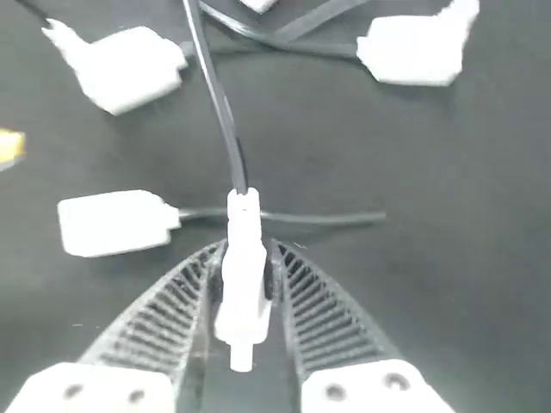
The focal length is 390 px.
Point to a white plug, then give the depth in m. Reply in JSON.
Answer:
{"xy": [241, 301], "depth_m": 0.119}

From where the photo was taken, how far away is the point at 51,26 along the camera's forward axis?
25.3 cm

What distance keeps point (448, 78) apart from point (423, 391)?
224 mm

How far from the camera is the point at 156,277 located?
22.9 cm

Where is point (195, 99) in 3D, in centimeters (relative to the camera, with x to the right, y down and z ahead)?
(-4.7, -6.4, 24.8)

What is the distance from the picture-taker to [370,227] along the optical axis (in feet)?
0.779

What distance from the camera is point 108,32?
25.4cm

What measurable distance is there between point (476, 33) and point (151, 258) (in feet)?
0.839

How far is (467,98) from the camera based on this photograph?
0.254 m

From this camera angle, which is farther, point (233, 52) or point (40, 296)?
point (233, 52)

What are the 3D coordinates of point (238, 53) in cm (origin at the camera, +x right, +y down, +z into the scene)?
(-2.1, -9.5, 25.4)

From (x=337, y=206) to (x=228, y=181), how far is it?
69 mm

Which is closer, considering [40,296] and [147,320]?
[147,320]

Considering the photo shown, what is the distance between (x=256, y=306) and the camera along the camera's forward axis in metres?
0.120

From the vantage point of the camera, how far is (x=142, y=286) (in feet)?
0.748

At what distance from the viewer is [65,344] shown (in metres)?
0.221

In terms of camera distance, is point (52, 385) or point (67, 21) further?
point (67, 21)

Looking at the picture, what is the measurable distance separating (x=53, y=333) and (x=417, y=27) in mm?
278
